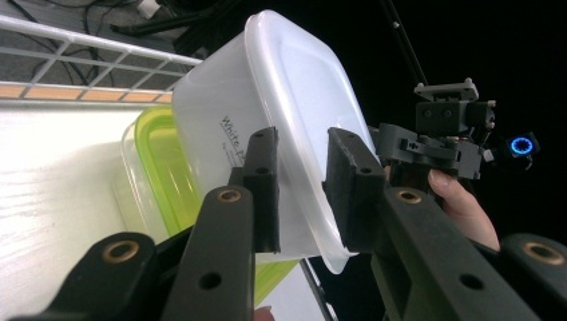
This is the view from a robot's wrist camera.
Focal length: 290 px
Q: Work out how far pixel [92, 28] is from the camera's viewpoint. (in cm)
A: Approx. 116.6 centimetres.
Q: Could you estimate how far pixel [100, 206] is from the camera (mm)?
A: Approx. 152 millimetres.
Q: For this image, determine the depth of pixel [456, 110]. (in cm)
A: Approx. 26.4 centimetres.
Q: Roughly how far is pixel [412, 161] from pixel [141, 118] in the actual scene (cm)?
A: Approx. 18.5 centimetres.
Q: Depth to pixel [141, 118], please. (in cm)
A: Approx. 13.7 centimetres.
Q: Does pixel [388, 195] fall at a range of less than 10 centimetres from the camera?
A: Yes.
